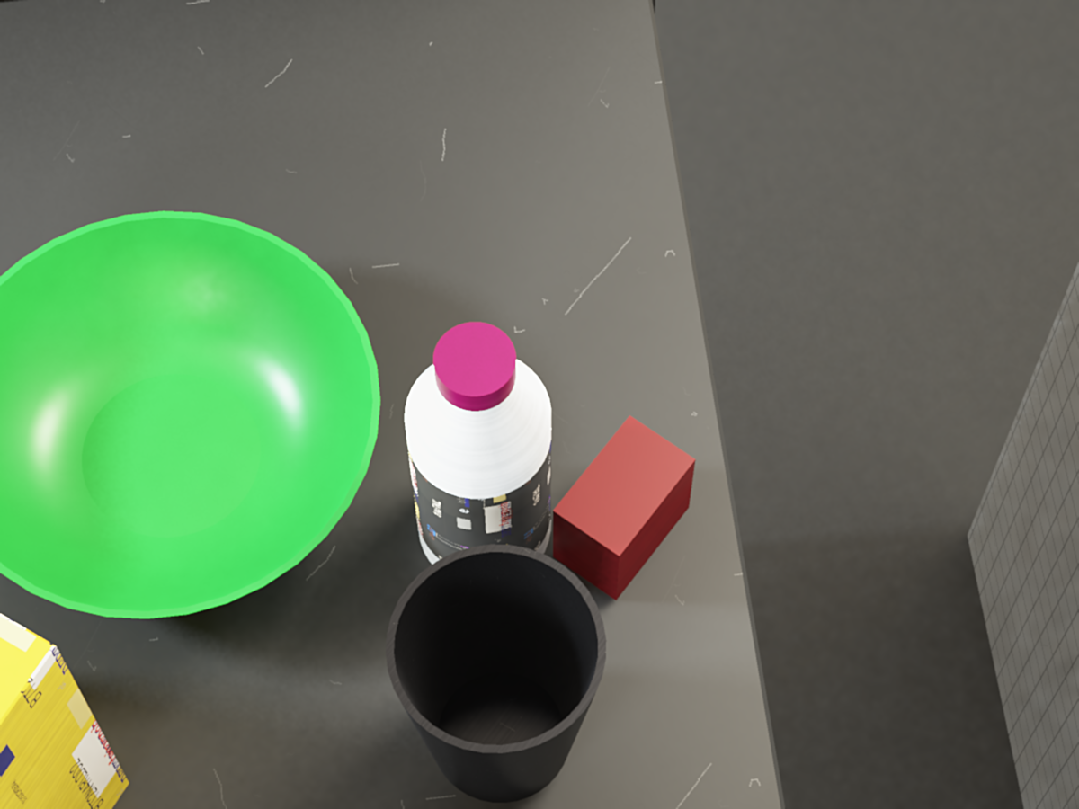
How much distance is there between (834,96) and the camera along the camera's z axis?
2127 mm

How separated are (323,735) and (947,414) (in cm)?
109.4

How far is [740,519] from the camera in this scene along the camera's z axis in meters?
1.959

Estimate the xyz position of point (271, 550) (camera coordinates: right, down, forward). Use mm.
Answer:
(-109, 60, 1007)

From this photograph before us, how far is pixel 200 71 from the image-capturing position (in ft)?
3.706

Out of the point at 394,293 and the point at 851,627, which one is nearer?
the point at 394,293

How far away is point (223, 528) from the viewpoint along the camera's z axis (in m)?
1.028

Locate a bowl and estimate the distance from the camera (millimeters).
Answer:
(174, 413), 1051 millimeters

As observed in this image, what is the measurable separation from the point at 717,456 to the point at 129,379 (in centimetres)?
25.4

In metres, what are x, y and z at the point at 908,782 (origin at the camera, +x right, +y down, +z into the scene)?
(0.280, 0.286, 1.866)

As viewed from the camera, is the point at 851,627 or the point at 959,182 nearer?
the point at 851,627

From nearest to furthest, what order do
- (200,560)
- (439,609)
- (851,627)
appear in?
(439,609) < (200,560) < (851,627)

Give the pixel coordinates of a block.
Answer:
(622, 507)

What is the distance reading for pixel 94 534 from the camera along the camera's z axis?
3.367 feet

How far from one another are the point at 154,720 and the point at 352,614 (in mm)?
91

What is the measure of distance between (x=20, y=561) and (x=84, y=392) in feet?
0.311

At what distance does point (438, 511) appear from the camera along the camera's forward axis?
0.960 meters

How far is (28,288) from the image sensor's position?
1035 millimetres

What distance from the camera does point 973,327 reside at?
2.031 meters
